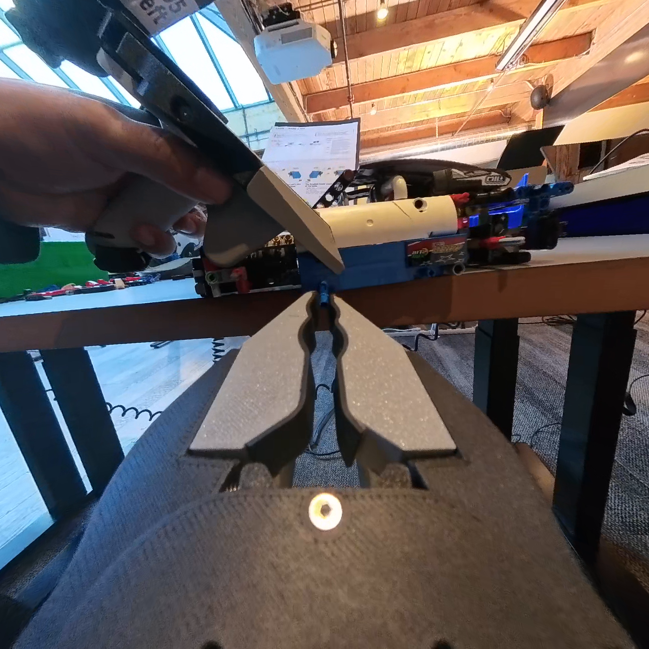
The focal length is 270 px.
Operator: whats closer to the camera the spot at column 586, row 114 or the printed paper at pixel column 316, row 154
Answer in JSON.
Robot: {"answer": "printed paper at pixel column 316, row 154"}
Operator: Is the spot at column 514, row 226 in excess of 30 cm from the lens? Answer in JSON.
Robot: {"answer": false}
